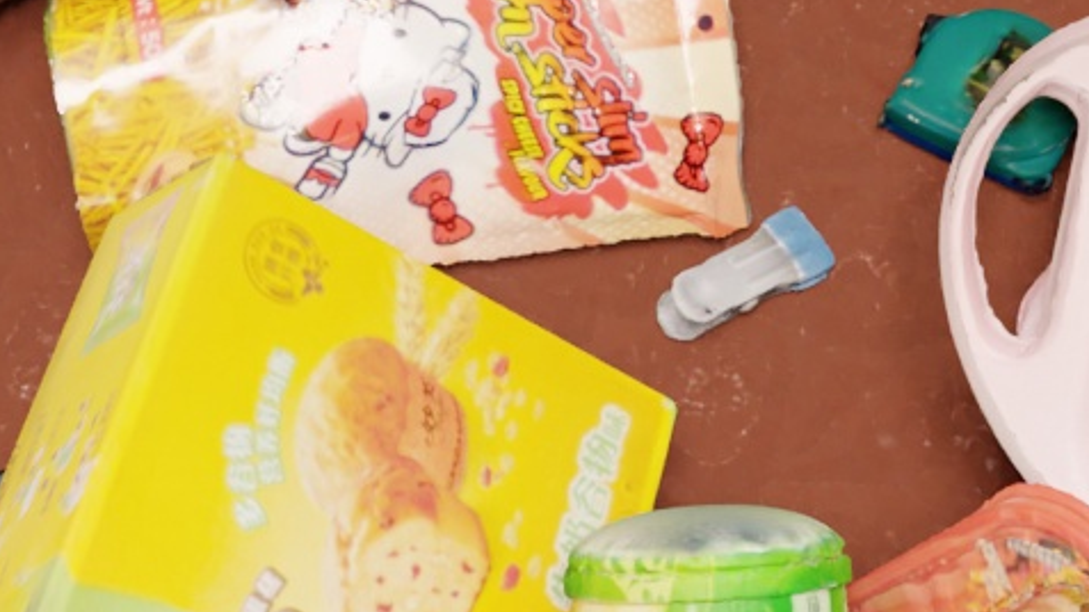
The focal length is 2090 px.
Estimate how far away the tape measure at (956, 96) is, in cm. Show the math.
Edges: (913, 59), (1075, 129)
Actual size ≈ 5.6 cm
Size in pixels = √((1075 − 913)² + (129 − 59)²) = 176 px
Depth = focal length × actual size ÷ size in pixels = 2090 × 5.6 ÷ 176 = 66.5 cm
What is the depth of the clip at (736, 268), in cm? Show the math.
Edges: (663, 332), (819, 233)
Actual size ≈ 5.7 cm
Size in pixels = √((819 − 663)² + (332 − 233)²) = 185 px
Depth = focal length × actual size ÷ size in pixels = 2090 × 5.7 ÷ 185 = 64.4 cm
